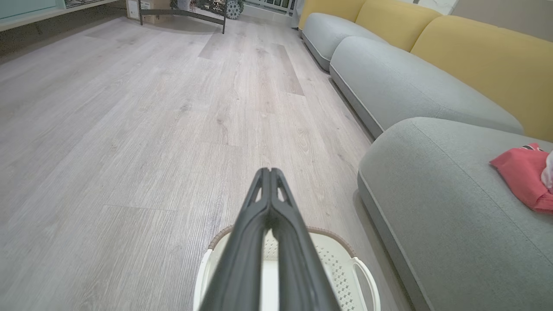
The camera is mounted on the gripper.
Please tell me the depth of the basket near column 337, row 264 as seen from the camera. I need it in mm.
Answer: 447
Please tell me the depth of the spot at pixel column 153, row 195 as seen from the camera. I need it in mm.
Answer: 585
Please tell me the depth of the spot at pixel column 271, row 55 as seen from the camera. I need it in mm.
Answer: 1844
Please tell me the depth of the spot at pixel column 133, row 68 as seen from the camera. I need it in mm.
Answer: 1101
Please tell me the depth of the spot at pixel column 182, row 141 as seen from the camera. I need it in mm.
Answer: 772
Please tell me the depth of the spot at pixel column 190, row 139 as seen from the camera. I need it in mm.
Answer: 789
